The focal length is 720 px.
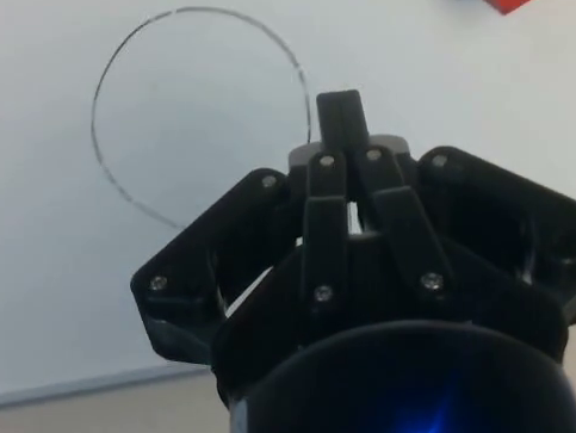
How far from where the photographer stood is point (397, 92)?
440mm

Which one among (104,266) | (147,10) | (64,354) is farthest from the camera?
(64,354)

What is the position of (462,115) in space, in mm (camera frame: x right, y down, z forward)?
(106, -62, 450)

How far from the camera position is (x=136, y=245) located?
48.8 centimetres

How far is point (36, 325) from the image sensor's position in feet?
1.714

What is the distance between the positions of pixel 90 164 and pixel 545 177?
291mm

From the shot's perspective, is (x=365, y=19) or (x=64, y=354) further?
(x=64, y=354)

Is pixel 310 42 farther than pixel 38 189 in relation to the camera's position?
No

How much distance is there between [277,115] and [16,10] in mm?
160

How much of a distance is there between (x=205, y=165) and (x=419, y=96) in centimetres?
13.8

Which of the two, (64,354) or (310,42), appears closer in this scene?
(310,42)

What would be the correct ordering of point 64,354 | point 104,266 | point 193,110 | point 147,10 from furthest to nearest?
point 64,354
point 104,266
point 193,110
point 147,10

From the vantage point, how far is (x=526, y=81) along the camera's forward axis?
0.441 metres

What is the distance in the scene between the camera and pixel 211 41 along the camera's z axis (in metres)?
0.417

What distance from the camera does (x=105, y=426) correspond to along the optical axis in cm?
58.8

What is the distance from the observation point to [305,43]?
1.382 ft

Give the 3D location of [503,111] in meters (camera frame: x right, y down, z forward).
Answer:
(0.131, -0.064, 0.451)

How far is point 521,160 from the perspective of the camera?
1.538ft

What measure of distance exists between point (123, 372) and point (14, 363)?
0.266 feet

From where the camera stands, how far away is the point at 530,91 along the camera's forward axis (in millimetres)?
444

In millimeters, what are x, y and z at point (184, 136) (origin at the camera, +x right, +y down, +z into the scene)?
(-64, -50, 447)

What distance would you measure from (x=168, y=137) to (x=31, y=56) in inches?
3.59

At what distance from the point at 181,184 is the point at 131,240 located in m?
0.056
